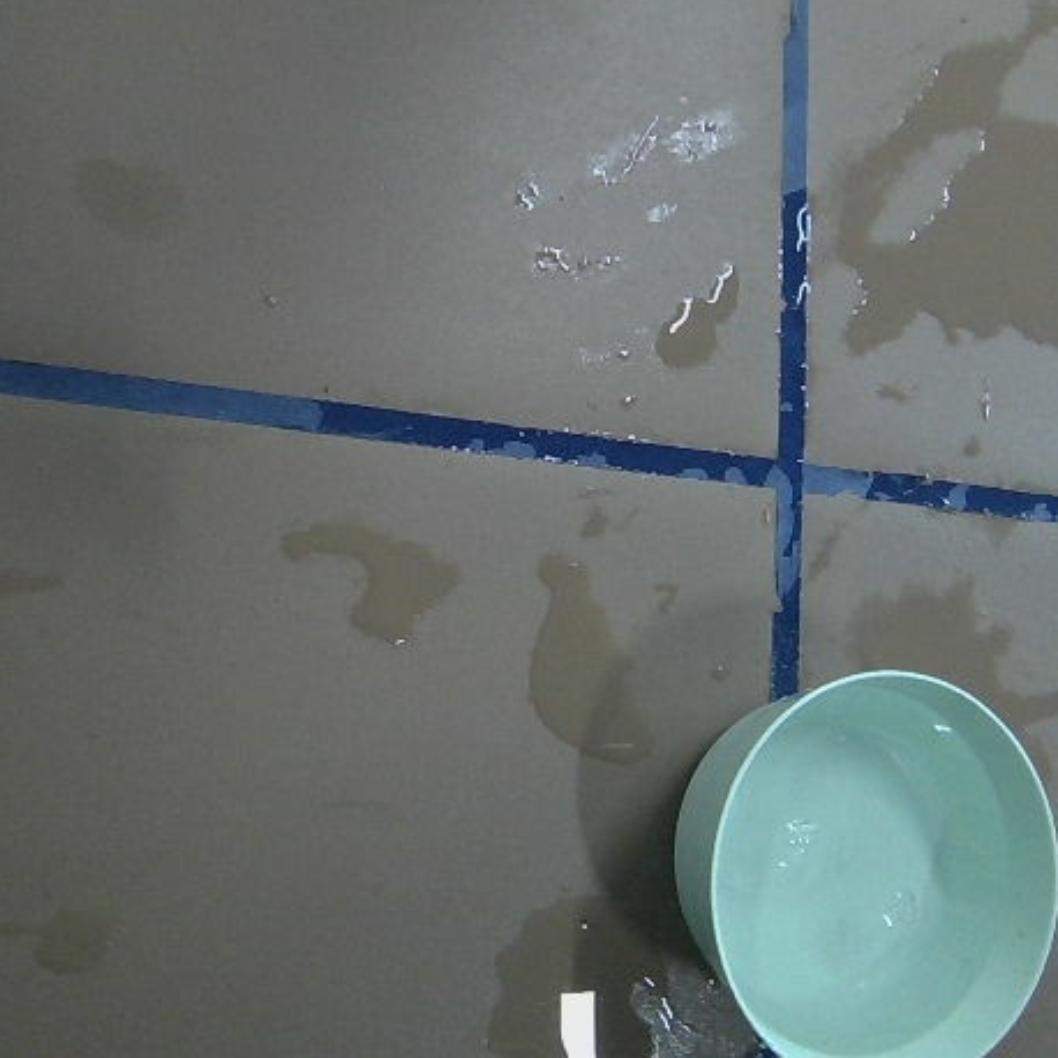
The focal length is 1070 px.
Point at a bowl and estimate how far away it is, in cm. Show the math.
Pixel: (865, 848)
Endpoints: (675, 863), (1056, 863)
Span in the image = 1056 − 675 = 381 px
Physical span ≈ 12.0 cm
Depth = focal length × physical span / span in the image = 1070 × 12.0 / 381 = 33.7 cm
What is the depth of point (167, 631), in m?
0.303
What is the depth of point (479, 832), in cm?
32.3
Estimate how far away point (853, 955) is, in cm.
34.3
